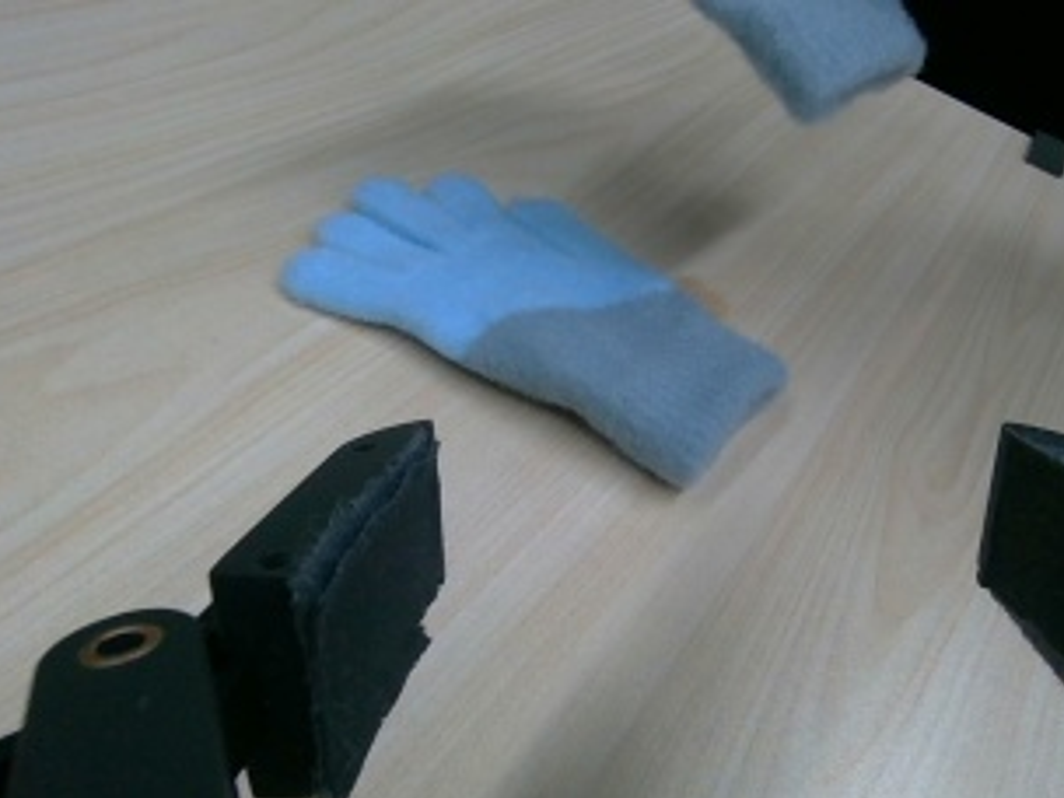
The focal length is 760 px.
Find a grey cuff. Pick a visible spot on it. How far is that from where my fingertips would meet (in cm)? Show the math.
Where the fingertips would meet: at (712, 470), depth: about 11.4 cm
Grey cuff: at (537, 323), depth: about 19.5 cm
Ahead = object depth - fingertip depth = 19.5 - 11.4 = 8.1 cm
Right of the fingertips: about -3.8 cm
Down from the fingertips: about -3.2 cm
Total distance = sqrt(ahead^2 + right^2 + down^2) = sqrt(8.1^2 + (-3.8)^2 + (-3.2)^2) = 9.5 cm
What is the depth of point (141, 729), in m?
0.054
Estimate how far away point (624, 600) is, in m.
0.166
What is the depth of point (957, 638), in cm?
18.0
